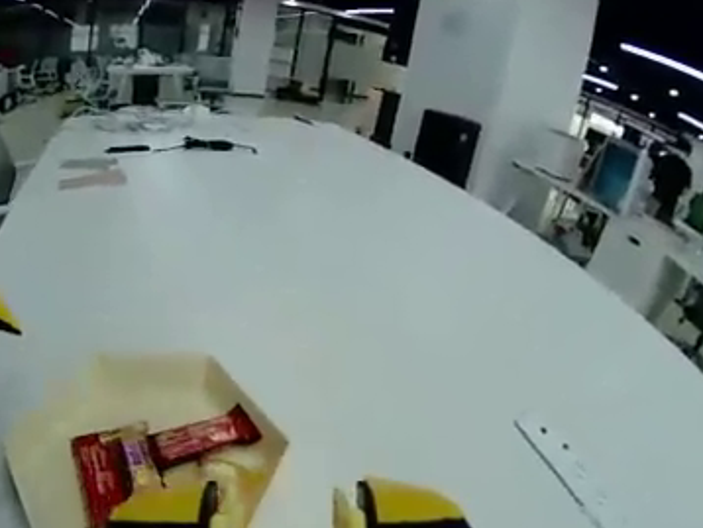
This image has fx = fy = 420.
How far off is the point at [533, 320] from whoever took this picture? Tell me briefly. Answer: Roughly 62.4 cm from the viewpoint.
Give me the depth of the cream hexagonal tray at [46, 454]. Tell me briefly. Answer: Roughly 23.0 cm.
What's the z-distance of the thin white strip at [595, 507] from the camera? Tell me briefly. Answer: Around 31.6 cm.
Tell me the distance between the camera and the point at [448, 105]. Tell me briefly. Answer: I'd estimate 291.2 cm.
Camera-to-point at [594, 218] range? Tell me briefly. Answer: 306.9 cm.
